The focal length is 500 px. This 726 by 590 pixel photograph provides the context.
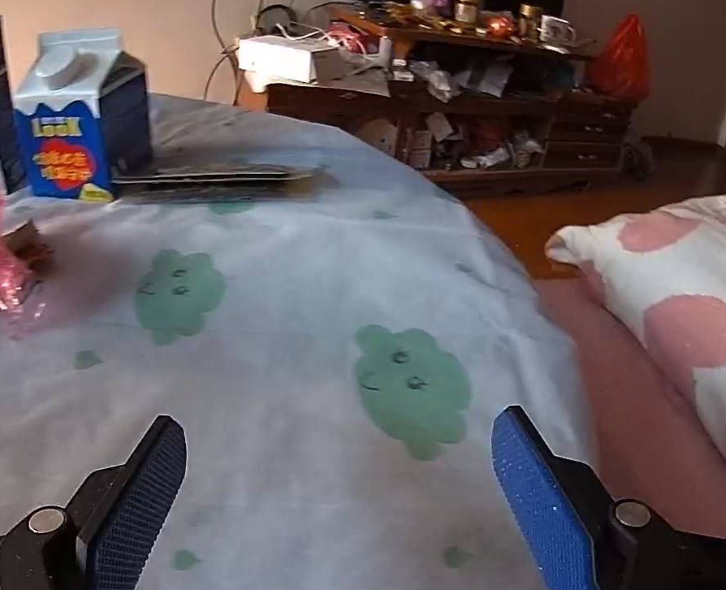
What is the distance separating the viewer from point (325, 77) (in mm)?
1190

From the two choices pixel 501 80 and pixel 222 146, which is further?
pixel 501 80

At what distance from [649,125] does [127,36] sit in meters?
2.596

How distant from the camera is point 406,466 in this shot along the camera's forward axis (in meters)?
0.166

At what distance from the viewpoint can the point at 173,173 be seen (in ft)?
0.976

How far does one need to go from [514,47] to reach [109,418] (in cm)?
152.5

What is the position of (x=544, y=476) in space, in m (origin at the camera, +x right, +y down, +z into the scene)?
(0.035, 0.034, 0.087)

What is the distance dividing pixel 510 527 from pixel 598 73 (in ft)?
6.201

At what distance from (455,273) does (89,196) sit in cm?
24.0

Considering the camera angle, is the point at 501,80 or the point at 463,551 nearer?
the point at 463,551

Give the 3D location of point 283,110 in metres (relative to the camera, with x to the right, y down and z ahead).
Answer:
(-0.199, -0.474, 1.216)

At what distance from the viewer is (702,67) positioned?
89.61 inches

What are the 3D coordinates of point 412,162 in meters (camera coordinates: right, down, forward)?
(0.158, -0.418, 1.544)

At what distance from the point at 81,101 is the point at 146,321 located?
156 millimetres

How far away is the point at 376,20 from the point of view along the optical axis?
1.296 m

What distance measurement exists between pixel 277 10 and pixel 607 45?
1.204 metres

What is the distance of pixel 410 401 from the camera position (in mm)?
189

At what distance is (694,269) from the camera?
40.0 cm

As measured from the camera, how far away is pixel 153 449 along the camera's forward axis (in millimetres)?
92

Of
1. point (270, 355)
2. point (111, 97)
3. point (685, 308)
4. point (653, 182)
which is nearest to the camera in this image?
point (270, 355)

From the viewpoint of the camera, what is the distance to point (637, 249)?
0.448 metres

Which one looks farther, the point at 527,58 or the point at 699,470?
the point at 527,58

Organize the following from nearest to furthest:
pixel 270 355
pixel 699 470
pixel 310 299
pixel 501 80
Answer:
pixel 270 355 < pixel 310 299 < pixel 699 470 < pixel 501 80
